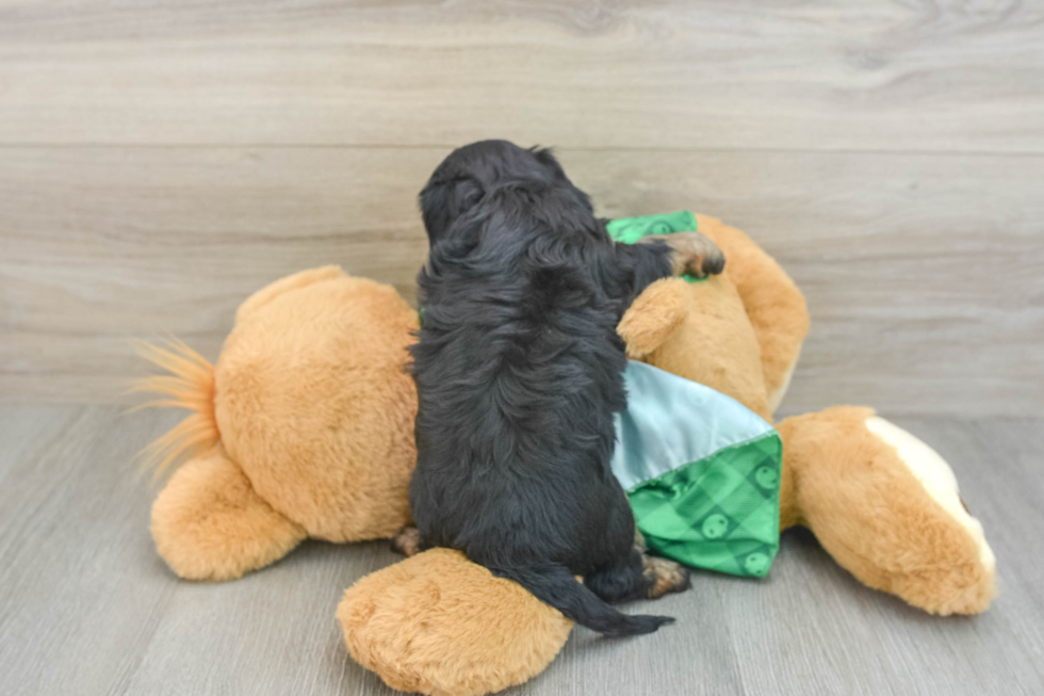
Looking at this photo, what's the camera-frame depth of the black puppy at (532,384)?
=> Maybe 19.7 in.
